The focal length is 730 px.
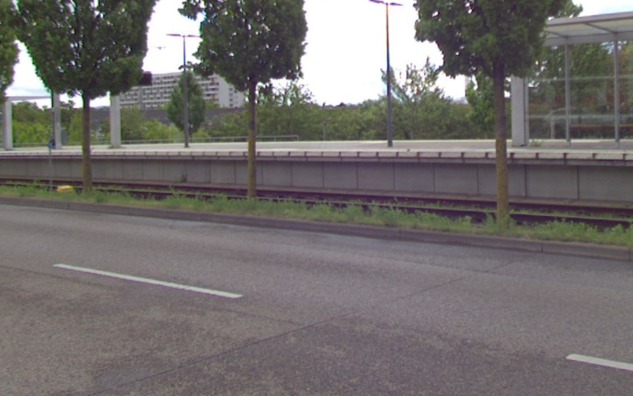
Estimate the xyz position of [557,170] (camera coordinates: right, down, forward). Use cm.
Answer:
(520, -58, 1548)

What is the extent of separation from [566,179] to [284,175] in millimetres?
8406

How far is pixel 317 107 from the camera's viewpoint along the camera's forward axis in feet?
138

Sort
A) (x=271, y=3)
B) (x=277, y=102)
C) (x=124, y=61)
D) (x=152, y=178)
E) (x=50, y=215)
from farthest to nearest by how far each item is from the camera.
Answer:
(x=277, y=102) > (x=152, y=178) > (x=124, y=61) > (x=50, y=215) > (x=271, y=3)

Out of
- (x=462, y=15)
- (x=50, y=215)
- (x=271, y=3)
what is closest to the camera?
(x=462, y=15)

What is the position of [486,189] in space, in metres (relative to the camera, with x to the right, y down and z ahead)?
(3.92, -0.19, 16.67)

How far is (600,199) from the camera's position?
589 inches

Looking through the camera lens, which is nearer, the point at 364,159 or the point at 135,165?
the point at 364,159

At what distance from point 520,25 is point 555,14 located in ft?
2.96

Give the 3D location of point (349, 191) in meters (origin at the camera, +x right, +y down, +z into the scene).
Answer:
(0.88, -0.18, 18.95)

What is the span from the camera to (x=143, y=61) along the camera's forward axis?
55.9 feet

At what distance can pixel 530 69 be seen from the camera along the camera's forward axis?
383 inches

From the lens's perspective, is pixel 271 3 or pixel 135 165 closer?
pixel 271 3

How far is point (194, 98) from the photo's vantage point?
155ft

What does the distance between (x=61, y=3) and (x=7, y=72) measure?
4.35 m

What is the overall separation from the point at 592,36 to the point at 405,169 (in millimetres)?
5451

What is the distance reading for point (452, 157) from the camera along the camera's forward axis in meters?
16.4

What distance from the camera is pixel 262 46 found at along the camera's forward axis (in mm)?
12569

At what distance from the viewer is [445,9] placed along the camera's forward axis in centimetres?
961

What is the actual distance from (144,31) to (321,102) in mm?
25106

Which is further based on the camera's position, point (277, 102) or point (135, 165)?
point (277, 102)

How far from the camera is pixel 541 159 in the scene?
15029 millimetres

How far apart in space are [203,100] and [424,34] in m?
39.7
